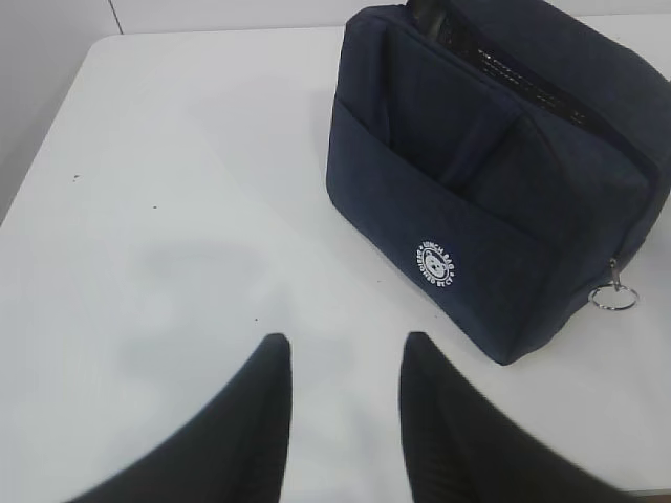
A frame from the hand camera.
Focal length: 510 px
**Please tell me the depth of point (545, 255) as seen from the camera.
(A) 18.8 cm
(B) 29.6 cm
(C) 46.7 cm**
B

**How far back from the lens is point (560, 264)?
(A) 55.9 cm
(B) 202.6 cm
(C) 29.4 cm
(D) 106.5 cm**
C

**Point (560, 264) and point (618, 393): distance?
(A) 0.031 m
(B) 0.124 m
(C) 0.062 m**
B

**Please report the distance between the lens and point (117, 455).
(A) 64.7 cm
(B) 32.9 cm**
B

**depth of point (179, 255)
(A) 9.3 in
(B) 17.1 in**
B

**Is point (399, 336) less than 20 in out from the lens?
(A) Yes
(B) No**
A

